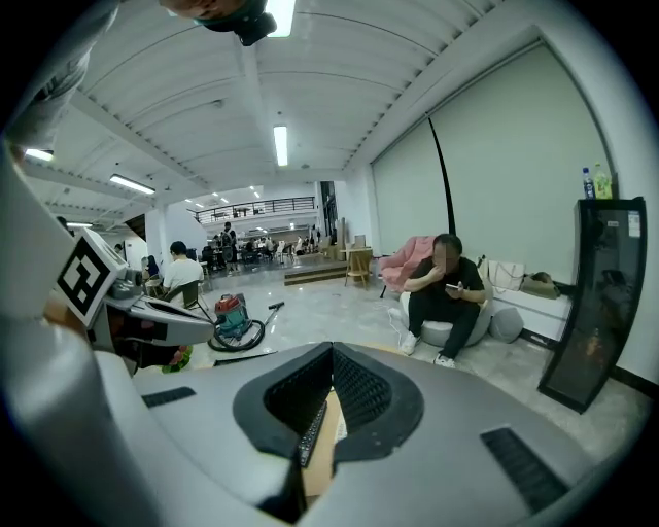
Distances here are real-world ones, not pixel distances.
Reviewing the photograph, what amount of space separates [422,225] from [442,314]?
1520mm

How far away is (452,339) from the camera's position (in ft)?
2.655

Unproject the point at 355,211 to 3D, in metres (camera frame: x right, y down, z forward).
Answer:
(0.604, -1.390, 3.805)

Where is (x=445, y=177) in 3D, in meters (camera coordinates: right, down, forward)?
(1.397, -1.096, 1.518)

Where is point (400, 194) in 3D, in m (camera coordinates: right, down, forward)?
(1.174, -1.249, 2.426)

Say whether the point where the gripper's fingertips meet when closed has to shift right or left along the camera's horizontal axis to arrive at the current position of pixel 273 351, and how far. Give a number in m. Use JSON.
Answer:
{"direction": "left", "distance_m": 0.523}

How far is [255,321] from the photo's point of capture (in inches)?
68.66

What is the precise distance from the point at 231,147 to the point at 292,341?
3.306 m

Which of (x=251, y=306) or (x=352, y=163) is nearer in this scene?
(x=251, y=306)

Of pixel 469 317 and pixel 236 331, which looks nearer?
pixel 469 317

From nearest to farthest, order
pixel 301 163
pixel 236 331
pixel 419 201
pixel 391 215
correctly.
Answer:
pixel 236 331 < pixel 419 201 < pixel 391 215 < pixel 301 163

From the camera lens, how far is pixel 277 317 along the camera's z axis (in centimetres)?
194.9

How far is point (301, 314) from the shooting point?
1.981m

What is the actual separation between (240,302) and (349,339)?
1.275 m

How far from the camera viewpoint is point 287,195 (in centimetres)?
536.4

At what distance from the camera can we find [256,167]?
9.980ft

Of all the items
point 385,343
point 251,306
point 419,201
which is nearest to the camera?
point 385,343

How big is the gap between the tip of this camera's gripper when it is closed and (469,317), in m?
1.164

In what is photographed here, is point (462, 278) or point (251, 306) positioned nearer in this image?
point (462, 278)

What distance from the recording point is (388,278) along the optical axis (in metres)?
1.906

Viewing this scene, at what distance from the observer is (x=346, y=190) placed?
4127 mm

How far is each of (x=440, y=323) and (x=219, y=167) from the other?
447.4 cm

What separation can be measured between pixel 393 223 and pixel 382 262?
110.6 centimetres

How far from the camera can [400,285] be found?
5.711 feet

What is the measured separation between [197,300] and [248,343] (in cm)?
100.5

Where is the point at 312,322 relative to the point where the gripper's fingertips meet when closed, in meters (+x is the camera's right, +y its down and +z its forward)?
(-0.218, 0.603, 1.638)

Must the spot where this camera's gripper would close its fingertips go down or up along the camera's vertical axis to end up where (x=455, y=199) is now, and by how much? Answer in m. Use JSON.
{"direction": "up", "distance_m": 0.852}
